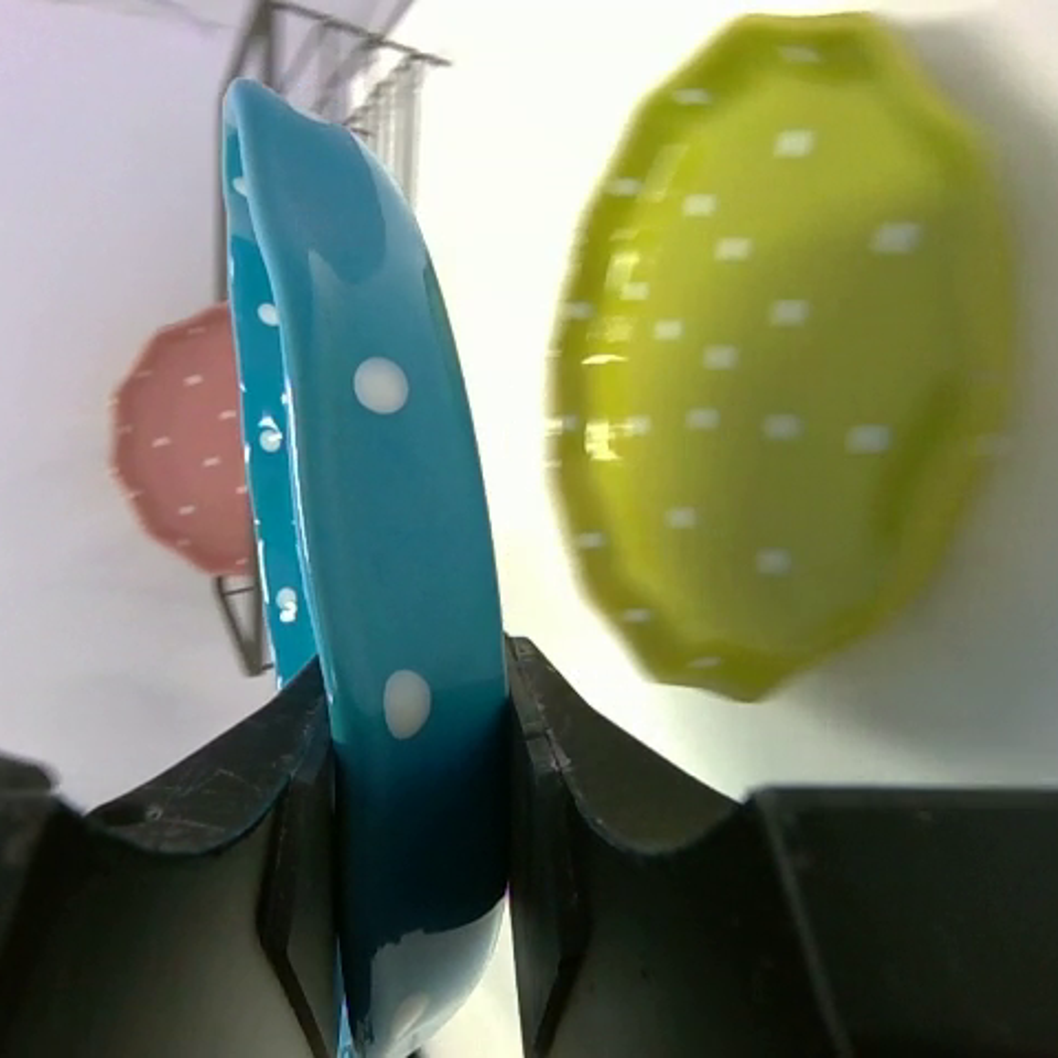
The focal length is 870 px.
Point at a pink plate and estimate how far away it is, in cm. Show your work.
Location: (177, 406)
Edges: (165, 328), (190, 560)
Size in the image = sqrt((190 - 165)**2 + (560 - 328)**2) = 233 px
Actual size ~ 16.3 cm
Depth = focal length * actual size / size in the image = 870 * 16.3 / 233 = 60.9 cm
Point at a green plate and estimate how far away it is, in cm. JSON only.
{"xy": [783, 362], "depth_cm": 24.2}
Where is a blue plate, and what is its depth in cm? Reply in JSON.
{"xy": [378, 538], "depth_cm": 10.1}
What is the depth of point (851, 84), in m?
0.216
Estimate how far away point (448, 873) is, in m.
0.108
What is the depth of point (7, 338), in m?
0.727
